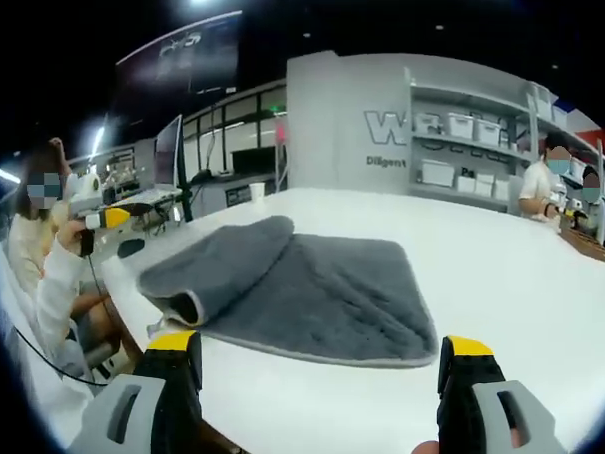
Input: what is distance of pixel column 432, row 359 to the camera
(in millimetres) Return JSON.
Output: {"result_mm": 155}
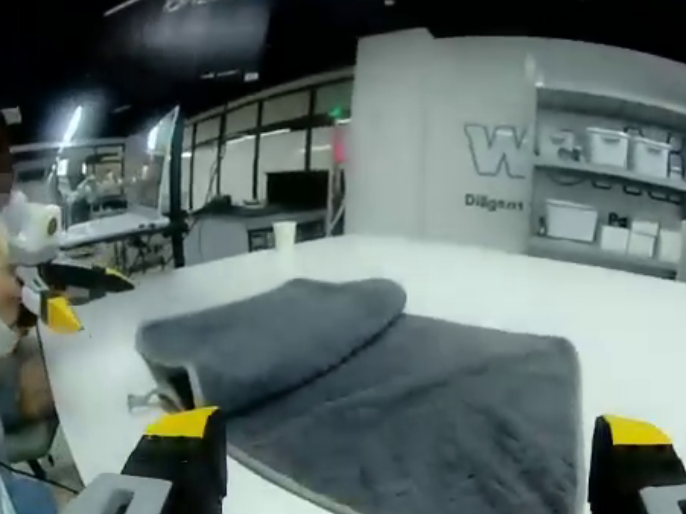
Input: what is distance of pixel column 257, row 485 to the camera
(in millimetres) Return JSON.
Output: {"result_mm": 170}
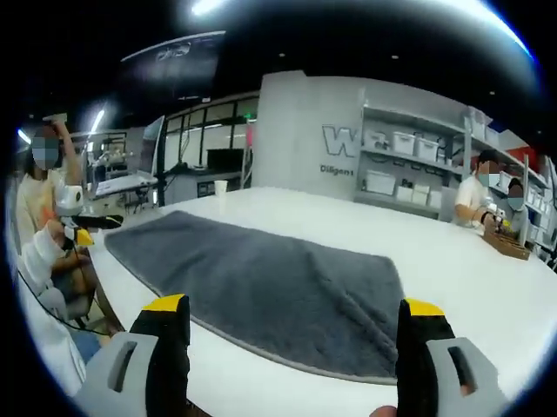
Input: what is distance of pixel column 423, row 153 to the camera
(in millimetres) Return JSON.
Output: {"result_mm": 1666}
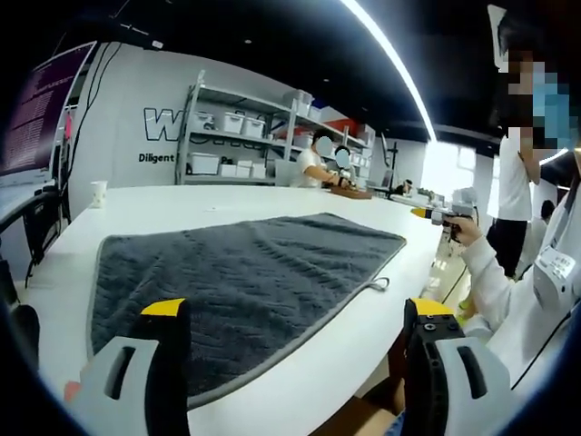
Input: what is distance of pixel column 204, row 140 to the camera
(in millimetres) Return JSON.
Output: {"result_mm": 2473}
